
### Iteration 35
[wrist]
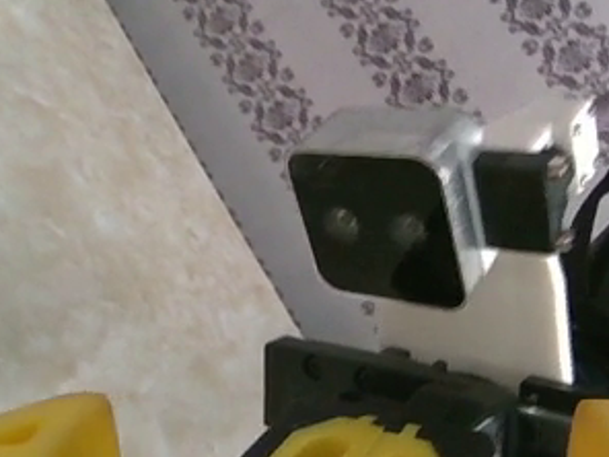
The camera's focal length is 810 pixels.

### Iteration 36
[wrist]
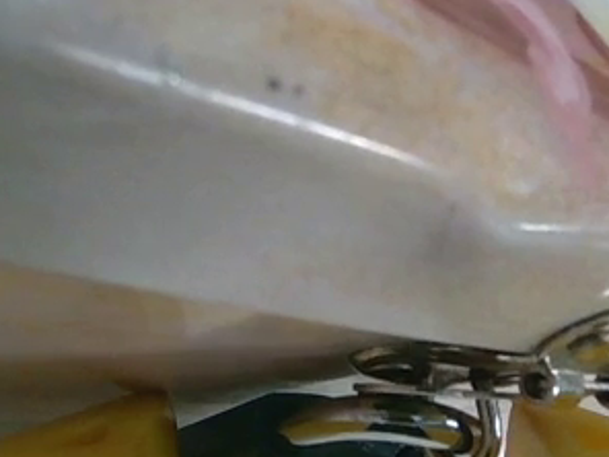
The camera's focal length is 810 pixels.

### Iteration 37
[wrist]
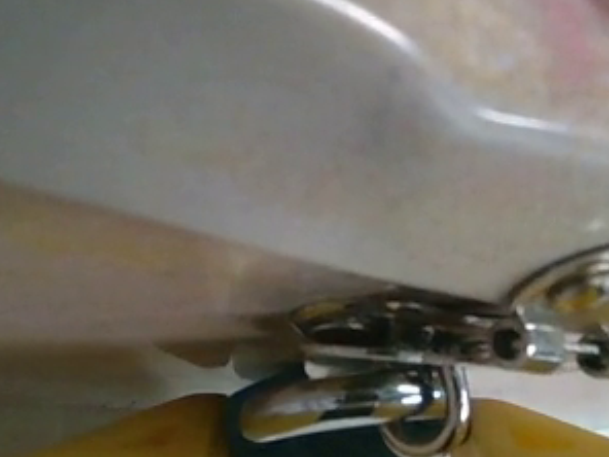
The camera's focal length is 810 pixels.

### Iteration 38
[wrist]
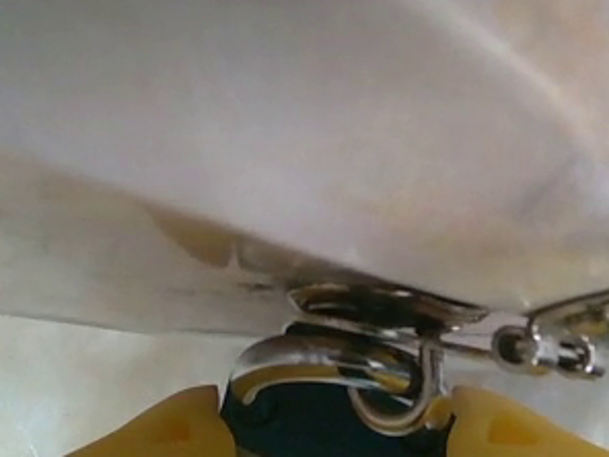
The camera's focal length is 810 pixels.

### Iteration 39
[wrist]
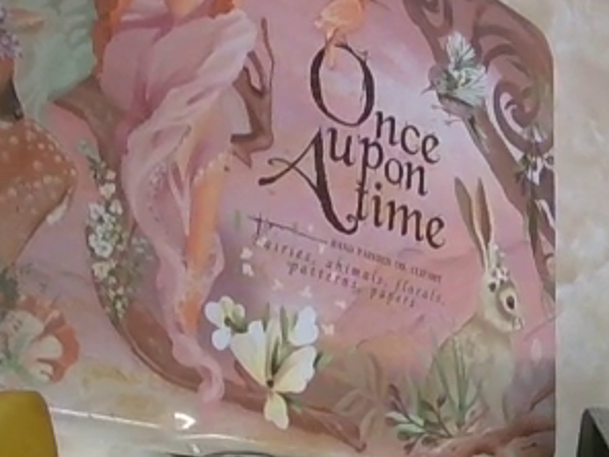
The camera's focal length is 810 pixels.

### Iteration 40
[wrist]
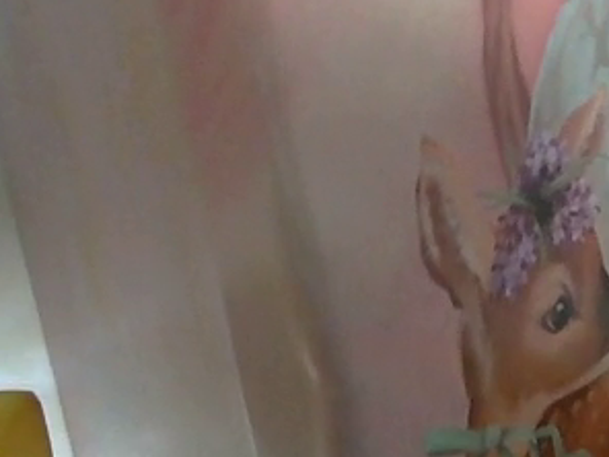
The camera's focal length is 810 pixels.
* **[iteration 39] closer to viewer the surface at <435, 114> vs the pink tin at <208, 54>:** the pink tin at <208, 54>
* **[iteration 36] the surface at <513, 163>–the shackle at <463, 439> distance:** 4 cm
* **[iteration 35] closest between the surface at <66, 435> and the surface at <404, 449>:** the surface at <66, 435>
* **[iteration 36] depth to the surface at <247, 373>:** 9 cm
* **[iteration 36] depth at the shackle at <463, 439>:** 8 cm
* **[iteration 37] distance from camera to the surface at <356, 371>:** 8 cm
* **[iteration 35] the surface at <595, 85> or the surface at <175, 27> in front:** the surface at <595, 85>
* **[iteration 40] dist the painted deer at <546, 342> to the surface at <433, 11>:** 4 cm
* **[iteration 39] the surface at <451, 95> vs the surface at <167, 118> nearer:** the surface at <167, 118>
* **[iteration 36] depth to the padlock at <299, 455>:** 9 cm
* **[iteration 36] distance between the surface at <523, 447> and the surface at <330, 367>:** 2 cm
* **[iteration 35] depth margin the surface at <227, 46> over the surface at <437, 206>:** 66 cm
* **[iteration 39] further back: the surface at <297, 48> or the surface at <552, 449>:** the surface at <552, 449>
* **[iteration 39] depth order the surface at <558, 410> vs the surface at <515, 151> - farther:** the surface at <558, 410>
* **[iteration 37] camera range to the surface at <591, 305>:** 6 cm
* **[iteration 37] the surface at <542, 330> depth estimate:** 6 cm
